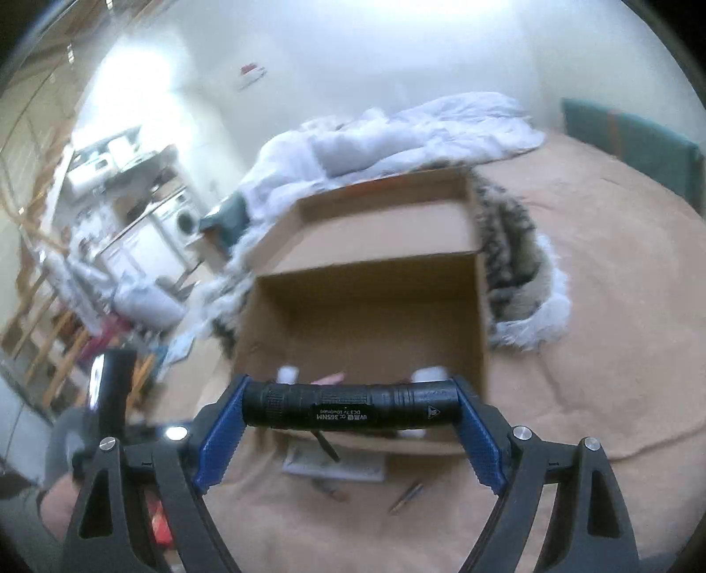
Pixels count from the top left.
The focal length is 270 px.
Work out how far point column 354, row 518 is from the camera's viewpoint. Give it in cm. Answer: Its depth is about 22.4 cm.
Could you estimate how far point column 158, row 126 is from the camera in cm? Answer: Approximately 207.1 cm.
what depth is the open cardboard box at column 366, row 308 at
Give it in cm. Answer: Maybe 38.3 cm.
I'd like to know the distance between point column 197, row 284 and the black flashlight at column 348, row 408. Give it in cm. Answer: Around 259.8 cm.
